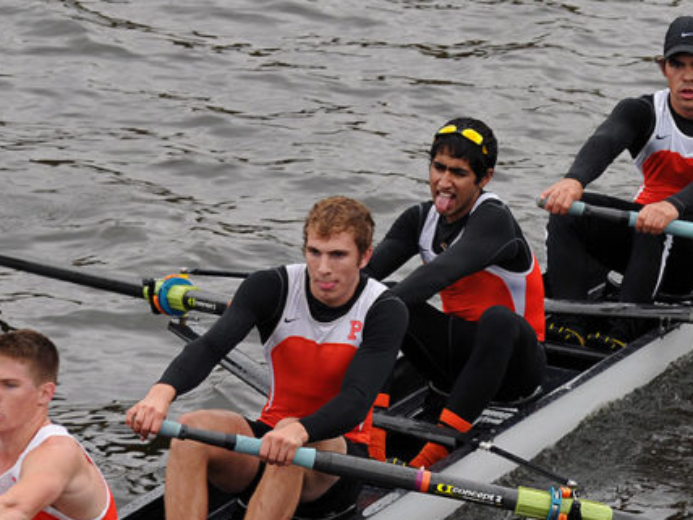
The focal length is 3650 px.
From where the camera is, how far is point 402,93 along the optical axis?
1127 inches

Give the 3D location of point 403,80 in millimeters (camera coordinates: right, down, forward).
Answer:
(456, -1428, 29026)

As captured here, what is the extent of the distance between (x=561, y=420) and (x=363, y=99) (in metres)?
9.33

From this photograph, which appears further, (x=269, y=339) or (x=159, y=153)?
(x=159, y=153)

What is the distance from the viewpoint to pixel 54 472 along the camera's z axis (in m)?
13.3

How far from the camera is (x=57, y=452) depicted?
13.4 m

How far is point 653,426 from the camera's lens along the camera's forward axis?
20261 mm

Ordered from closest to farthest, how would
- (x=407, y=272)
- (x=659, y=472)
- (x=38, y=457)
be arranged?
(x=38, y=457)
(x=659, y=472)
(x=407, y=272)

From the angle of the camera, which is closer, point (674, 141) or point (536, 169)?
point (674, 141)

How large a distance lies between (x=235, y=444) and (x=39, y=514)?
5.33 ft

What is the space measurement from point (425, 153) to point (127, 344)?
582 centimetres

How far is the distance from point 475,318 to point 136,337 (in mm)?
3589

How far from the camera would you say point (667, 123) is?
69.1 ft

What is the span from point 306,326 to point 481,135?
2.03 metres

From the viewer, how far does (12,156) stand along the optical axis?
25.7 m

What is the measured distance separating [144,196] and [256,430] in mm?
8372

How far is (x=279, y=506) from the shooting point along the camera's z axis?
15.8 meters

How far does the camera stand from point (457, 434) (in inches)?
703

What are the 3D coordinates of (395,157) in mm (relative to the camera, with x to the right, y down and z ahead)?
(359, -741, 26561)

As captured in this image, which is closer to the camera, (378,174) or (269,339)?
(269,339)

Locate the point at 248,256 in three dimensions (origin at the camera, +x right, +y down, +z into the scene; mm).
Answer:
(-631, -21, 23572)

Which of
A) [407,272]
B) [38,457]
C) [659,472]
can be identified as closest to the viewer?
[38,457]

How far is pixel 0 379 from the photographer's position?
12991 millimetres
